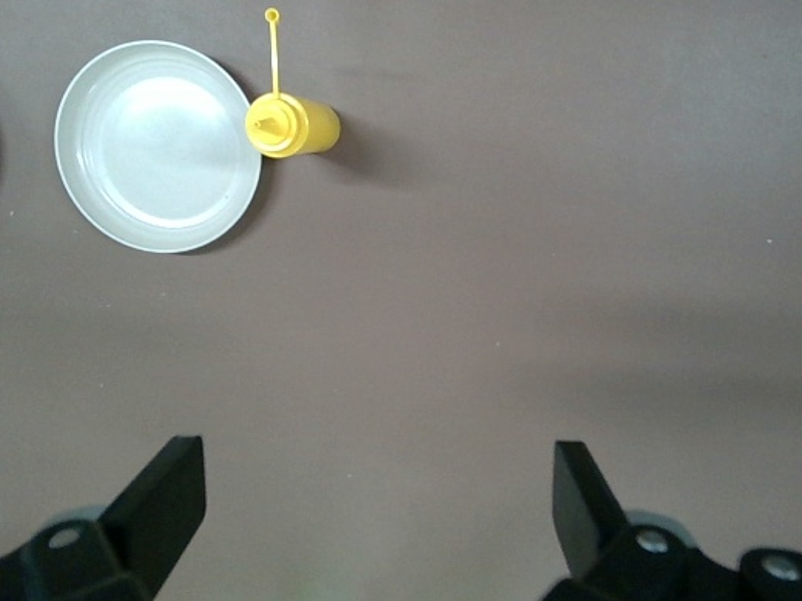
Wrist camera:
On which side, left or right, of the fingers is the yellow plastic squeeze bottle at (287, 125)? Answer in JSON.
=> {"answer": "left"}
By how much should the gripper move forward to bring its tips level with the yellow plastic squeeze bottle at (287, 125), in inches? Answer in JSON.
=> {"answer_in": 11}
